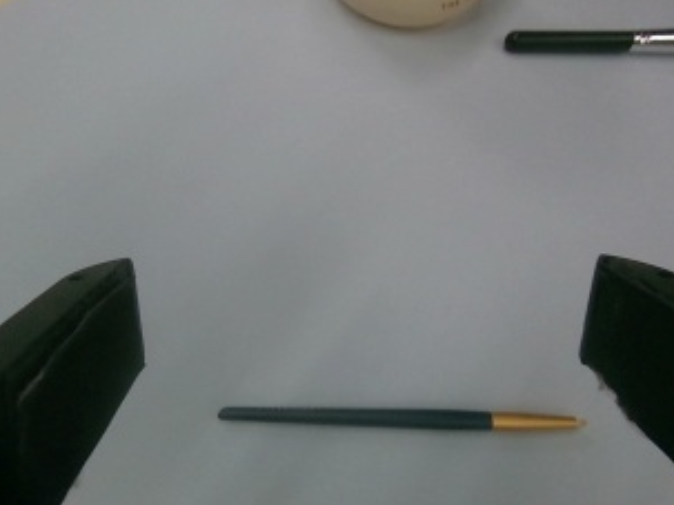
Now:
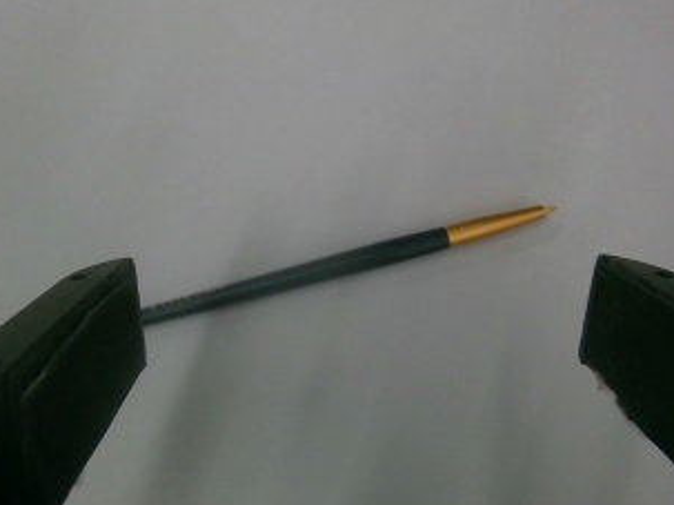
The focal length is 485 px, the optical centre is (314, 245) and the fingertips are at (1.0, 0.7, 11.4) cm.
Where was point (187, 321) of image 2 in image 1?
[249, 425]
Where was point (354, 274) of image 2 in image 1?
[406, 428]
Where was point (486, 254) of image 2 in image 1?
[522, 445]
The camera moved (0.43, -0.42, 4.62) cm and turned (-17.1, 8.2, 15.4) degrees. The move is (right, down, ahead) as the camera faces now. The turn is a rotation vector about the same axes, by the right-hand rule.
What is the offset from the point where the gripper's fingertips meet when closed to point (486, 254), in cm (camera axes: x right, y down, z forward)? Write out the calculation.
Match in image 1: (522, 445)
Lens distortion: small
Corrected for the turn = (522, 445) rotated by (17.1, -8.2, -15.4) degrees = (457, 240)
Shift in x = 457 − 486 = -29 px
Pixels from centre = 457 − 314 = 143 px
Depth = (focal length × move right − pixels from centre × move ahead) / shift = (485 × 0.43 − 143 × 4.62) / (-29) = (208.55 − 660.66) / (-29) = -452.11 / (-29) = 15.6 cm
Right of the camera = (x − centre x) × depth / focal length = (486 − 314) × 15.6 / 485 = 5.5 cm
Down from the camera = (y − centre y) × depth / focal length = (254 − 245) × 15.6 / 485 = 0.3 cm
Offset = (right, down, depth) − fingertips = (5.5, 0.3, 15.6) − (1.0, 0.7, 11.4) = (4.5, -0.4, 4.2) cm
Between the fingers? no
